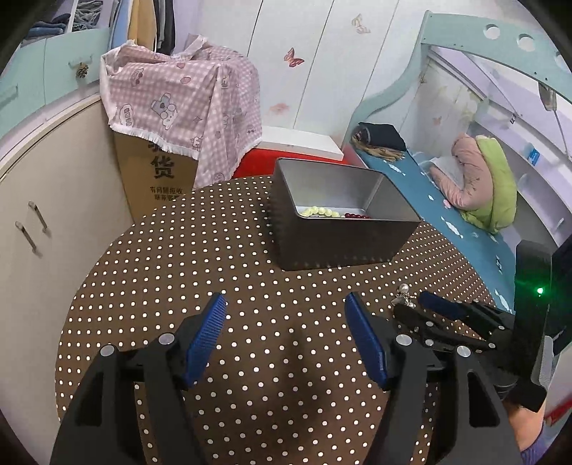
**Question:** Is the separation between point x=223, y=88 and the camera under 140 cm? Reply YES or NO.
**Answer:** YES

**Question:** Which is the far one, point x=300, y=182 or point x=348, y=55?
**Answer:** point x=348, y=55

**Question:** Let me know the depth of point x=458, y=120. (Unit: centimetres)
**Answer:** ~126.8 cm

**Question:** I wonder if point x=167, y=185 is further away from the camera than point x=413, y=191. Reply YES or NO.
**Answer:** NO

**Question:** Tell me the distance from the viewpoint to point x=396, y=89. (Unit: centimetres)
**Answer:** ~114.2 cm

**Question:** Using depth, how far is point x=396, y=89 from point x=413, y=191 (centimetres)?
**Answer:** ~78.5 cm

